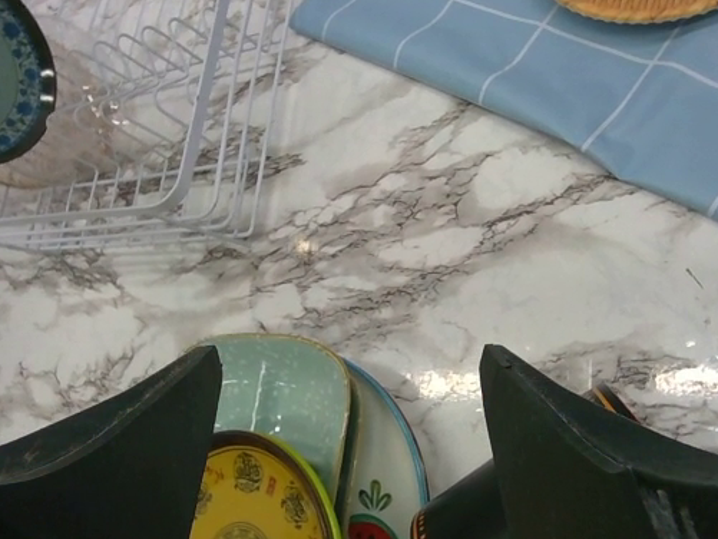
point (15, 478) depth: 6.8 cm
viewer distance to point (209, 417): 13.9 cm
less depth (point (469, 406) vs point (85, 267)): point (469, 406)
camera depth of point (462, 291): 36.5 cm
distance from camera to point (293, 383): 34.5 cm
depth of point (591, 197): 34.6 cm
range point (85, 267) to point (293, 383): 29.9 cm
